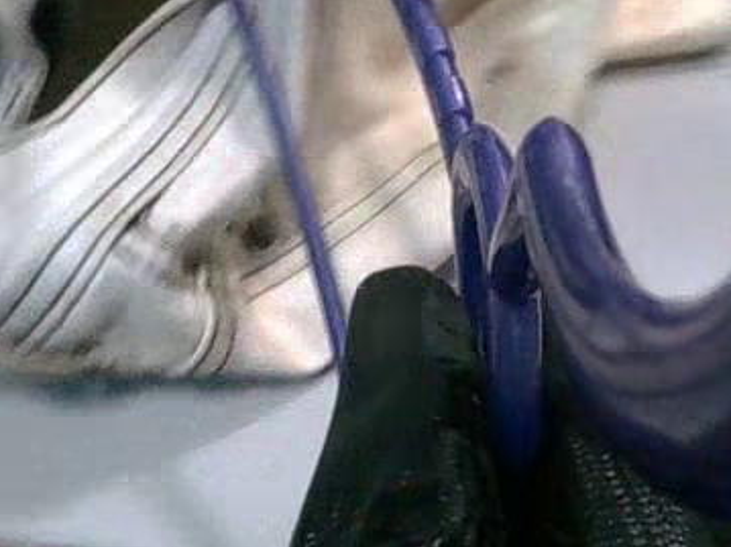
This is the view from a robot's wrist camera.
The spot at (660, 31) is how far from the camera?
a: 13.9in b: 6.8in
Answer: a
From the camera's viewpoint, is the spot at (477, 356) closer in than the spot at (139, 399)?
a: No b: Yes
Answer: b
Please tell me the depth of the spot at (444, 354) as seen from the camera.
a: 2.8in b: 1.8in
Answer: a
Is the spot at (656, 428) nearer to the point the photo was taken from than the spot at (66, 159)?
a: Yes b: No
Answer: a
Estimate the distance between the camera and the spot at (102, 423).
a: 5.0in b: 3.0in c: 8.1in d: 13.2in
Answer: c
